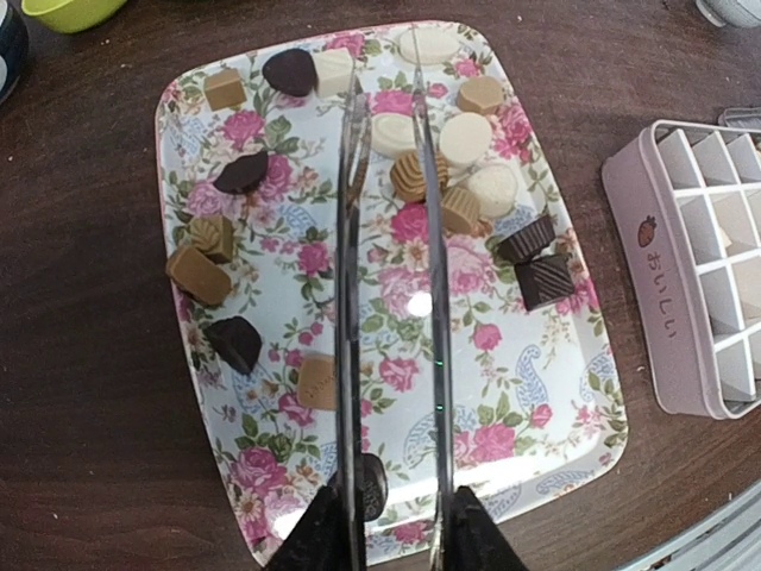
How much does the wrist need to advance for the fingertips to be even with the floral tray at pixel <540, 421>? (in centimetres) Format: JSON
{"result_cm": 9.4}
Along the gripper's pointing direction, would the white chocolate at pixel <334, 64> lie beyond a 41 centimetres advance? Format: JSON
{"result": false}
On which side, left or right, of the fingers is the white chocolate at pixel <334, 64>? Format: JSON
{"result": "left"}
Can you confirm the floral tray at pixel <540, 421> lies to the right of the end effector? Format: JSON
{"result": true}
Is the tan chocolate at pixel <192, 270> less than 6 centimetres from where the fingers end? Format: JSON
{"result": false}
